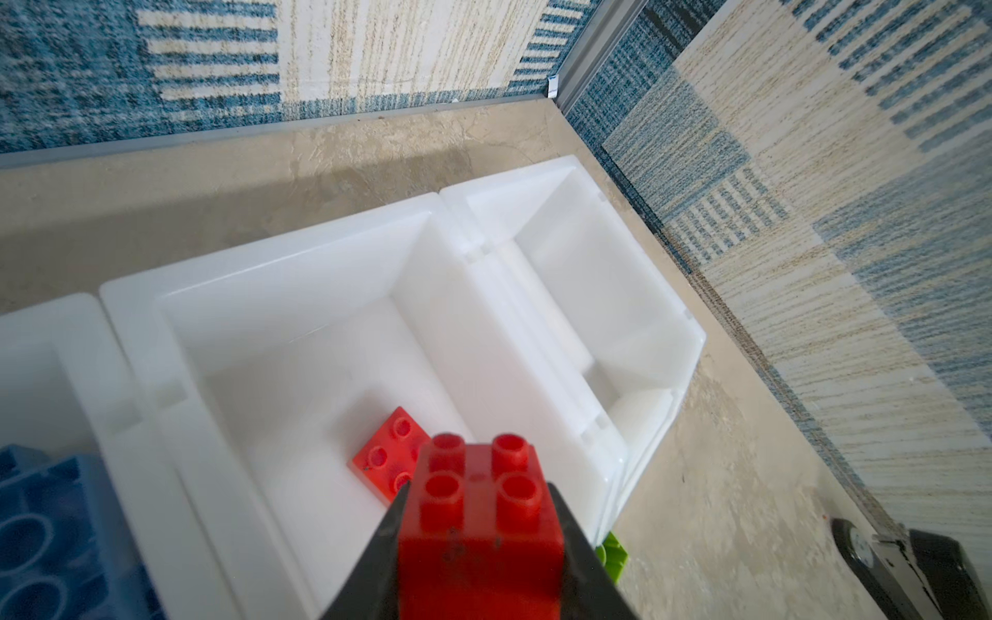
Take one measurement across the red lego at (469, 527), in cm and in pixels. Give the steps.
Real span ≈ 3.2 cm
Opposite edges: (401, 527), (560, 527)
Apparent span = 560 − 401 = 159 px
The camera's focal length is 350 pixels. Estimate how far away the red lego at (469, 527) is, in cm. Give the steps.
Distance from the camera = focal length × real span ÷ apparent span = 350 × 3.2 ÷ 159 = 7.0 cm
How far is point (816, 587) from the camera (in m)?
0.281
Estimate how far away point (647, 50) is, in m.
0.396
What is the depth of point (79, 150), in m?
0.193
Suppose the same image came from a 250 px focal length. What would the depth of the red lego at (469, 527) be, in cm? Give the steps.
Distance from the camera = focal length × real span ÷ apparent span = 250 × 3.2 ÷ 159 = 5.0 cm
